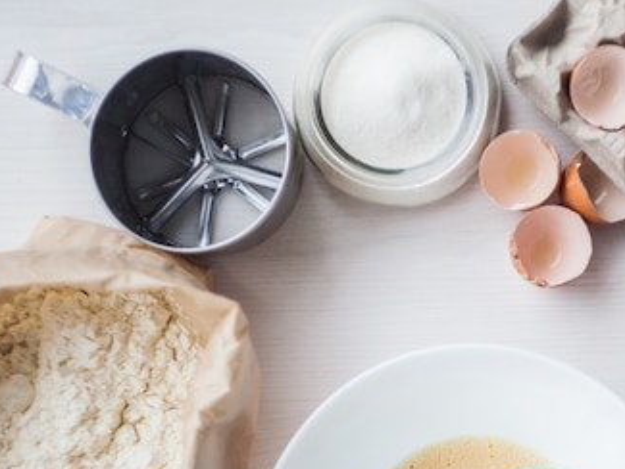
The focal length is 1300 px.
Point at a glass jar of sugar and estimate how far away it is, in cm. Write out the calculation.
Location: (397, 104)
Endpoints: (381, 202), (412, 0)
Apparent size = sqrt((412 - 381)^2 + (202 - 0)^2) = 204 px
Actual size: about 10.9 cm
Depth = focal length * actual size / apparent size = 1300 * 10.9 / 204 = 69.5 cm
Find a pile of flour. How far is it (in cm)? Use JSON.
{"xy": [58, 450], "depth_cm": 67.6}
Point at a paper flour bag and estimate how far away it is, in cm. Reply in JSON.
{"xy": [50, 462], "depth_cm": 67.6}
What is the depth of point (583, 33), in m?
0.690
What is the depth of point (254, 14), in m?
0.718
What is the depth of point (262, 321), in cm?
71.7
